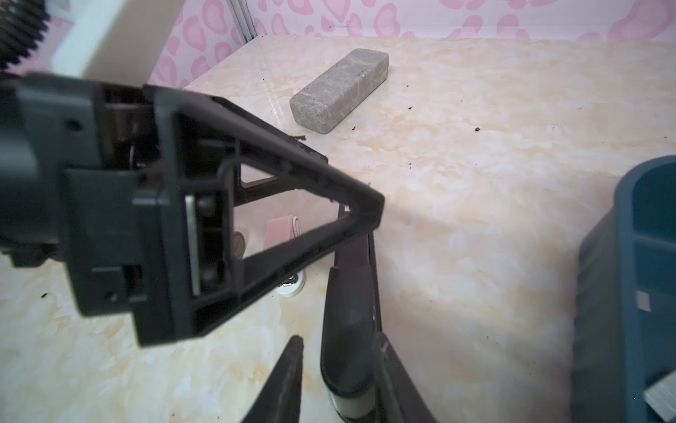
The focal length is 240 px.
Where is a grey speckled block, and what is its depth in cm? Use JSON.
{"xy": [325, 102], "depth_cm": 30.7}
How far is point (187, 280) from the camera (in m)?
0.066
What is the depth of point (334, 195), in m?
0.088
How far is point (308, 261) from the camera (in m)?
0.091
